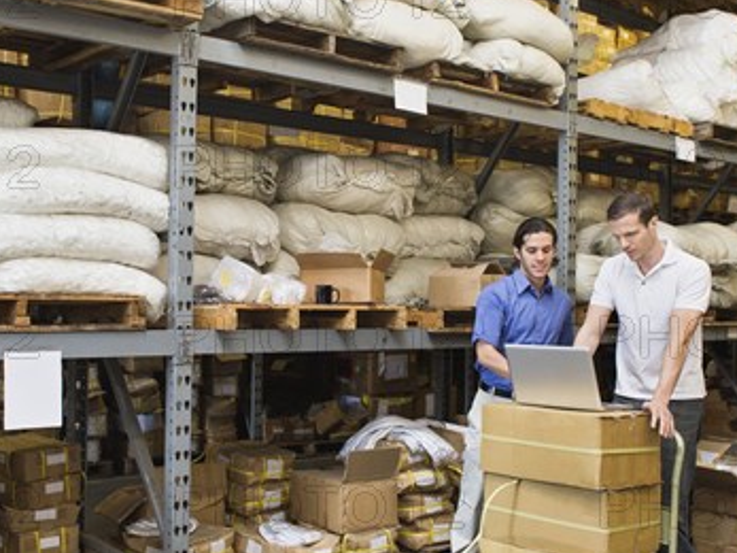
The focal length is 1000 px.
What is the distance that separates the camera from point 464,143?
25.3 feet

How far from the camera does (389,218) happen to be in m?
6.20

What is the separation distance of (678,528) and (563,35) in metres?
3.24

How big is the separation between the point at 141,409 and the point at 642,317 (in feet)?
16.9

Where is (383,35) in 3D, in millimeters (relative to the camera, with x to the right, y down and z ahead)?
(80, -1284, 5326)

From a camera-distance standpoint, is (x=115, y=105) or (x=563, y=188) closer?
(x=115, y=105)

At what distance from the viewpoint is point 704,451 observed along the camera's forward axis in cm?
578

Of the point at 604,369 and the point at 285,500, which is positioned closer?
the point at 285,500

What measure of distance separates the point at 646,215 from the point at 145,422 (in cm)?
539

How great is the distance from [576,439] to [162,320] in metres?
2.01

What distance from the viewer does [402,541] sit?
5.78 metres

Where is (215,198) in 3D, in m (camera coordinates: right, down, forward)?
(-0.81, -0.41, 5.30)

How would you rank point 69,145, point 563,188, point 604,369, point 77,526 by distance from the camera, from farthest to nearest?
point 604,369 > point 563,188 > point 77,526 > point 69,145

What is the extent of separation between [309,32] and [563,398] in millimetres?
2284

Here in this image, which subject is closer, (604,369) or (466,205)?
(466,205)

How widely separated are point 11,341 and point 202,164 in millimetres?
1587

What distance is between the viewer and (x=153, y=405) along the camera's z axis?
8.82m

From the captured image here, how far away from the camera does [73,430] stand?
599 centimetres

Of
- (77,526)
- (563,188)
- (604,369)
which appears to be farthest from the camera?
(604,369)

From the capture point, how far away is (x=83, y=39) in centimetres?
444

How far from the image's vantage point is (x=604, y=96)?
7.29 m

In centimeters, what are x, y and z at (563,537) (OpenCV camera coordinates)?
(81, 107, 411)

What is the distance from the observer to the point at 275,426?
9.00 meters
